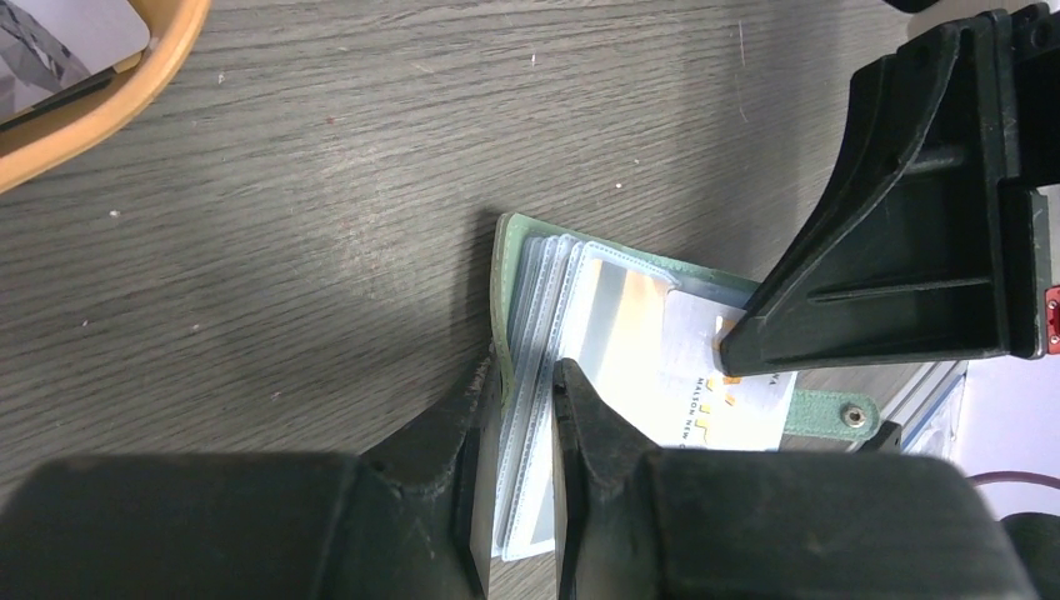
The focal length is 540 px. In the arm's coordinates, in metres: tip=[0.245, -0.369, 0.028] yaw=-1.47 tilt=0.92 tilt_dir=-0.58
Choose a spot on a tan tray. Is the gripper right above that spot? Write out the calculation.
Tan tray: at (41, 143)
Going straight down, the gripper lands at: (516, 366)
Error right in the picture ≈ -0.092 m
Error up in the picture ≈ 0.054 m
Picture right, in the arm's axes = (cos(yaw), sin(yaw)) = (cos(-1.47), sin(-1.47)) = (0.101, -0.995)
Picture up, in the arm's axes = (-sin(yaw), cos(yaw)) = (0.995, 0.101)
Move = error right * picture right + error up * picture up = -0.092 * (0.101, -0.995) + 0.054 * (0.995, 0.101) = (0.044, 0.097) m
Target = tip + move = (0.245, -0.369) + (0.044, 0.097) = (0.289, -0.272) m
Length of the move = sqrt(0.044^2 + 0.097^2) = 0.107 m
Lined up (within 0.02 m)? 0.107 >= 0.02, so no
